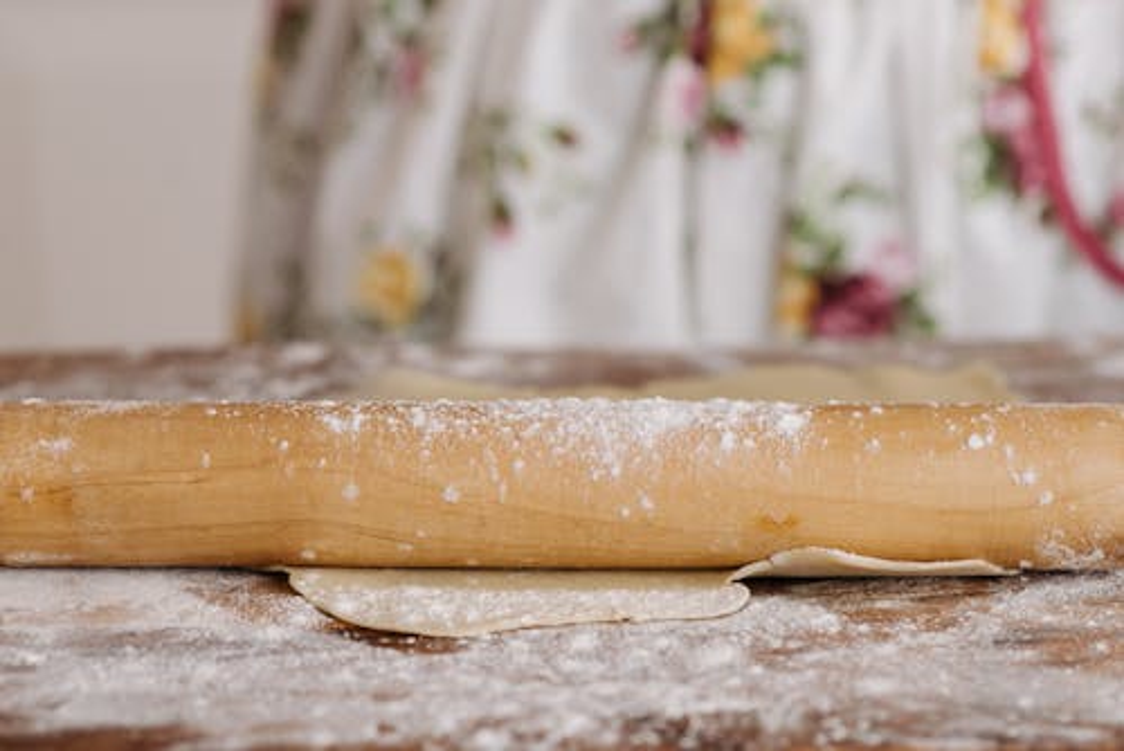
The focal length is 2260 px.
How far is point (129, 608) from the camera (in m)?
0.703
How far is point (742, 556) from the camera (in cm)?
71.6
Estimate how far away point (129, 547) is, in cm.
72.0
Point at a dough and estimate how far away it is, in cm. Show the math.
Pixel: (635, 587)
Endpoints: (311, 601), (1012, 399)
Size in pixels = sqrt((1012 - 311)**2 + (601 - 399)**2) = 730 px
Real size ~ 23.0 cm
Distance = focal length * real size / size in pixels = 2260 * 23.0 / 730 = 71.2 cm
